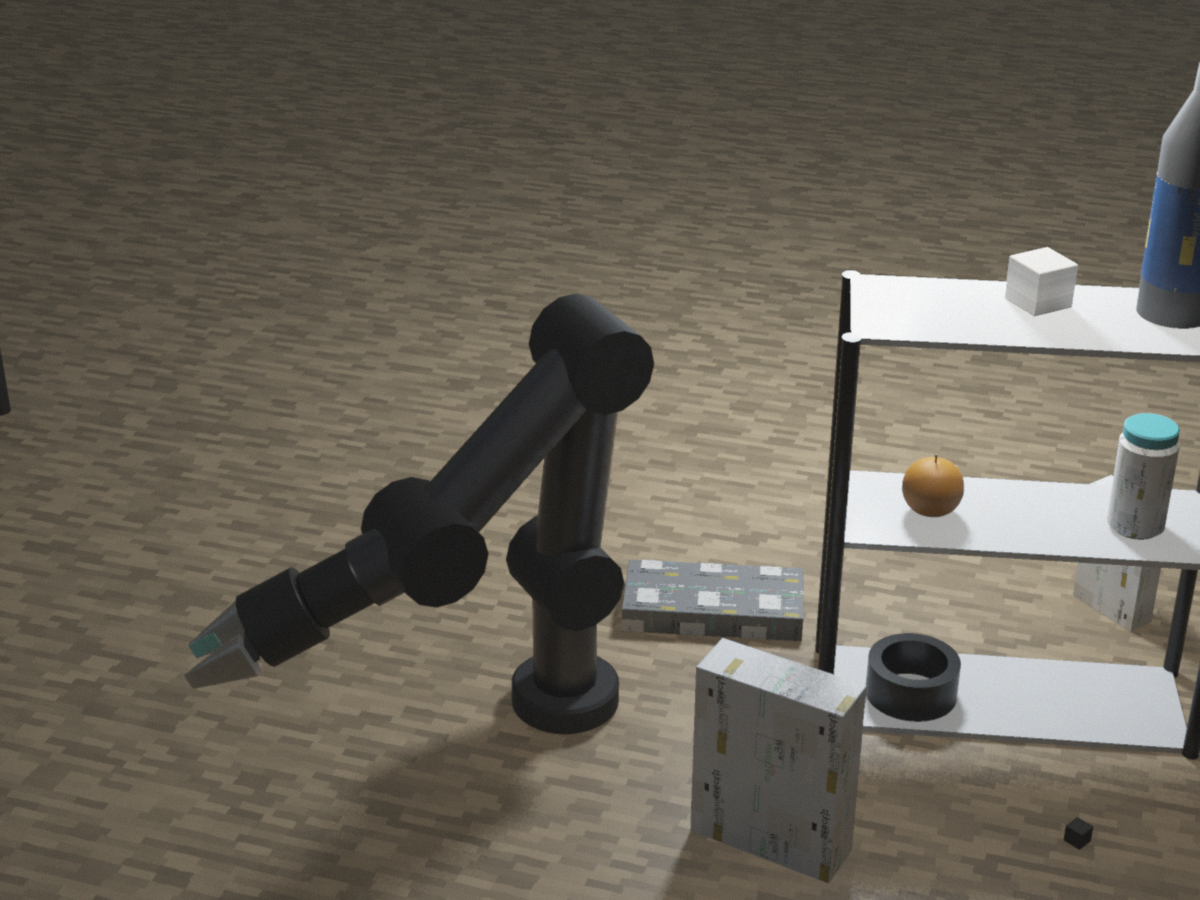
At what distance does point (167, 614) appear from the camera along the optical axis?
7.739 ft

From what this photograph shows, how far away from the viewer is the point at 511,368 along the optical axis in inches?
115.46

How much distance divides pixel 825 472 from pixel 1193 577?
2.010 ft

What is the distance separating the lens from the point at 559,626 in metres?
2.110

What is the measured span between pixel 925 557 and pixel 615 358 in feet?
2.300

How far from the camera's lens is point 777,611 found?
2311 mm

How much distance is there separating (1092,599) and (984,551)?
0.407 meters

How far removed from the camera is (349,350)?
2983 mm

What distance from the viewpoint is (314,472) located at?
2659 mm

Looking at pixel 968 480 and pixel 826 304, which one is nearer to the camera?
pixel 968 480

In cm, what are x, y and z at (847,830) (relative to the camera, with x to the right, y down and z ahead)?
(25.3, 38.9, 195.8)

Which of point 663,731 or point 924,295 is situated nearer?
point 924,295

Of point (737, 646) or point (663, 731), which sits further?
point (663, 731)

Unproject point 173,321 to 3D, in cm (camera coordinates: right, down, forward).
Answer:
(-68.3, -20.6, 307.0)

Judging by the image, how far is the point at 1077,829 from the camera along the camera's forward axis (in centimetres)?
199.1

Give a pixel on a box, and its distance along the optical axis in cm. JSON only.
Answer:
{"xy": [776, 758], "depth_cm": 191.0}

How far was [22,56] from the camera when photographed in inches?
165.96

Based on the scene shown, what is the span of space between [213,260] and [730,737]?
1.678 metres
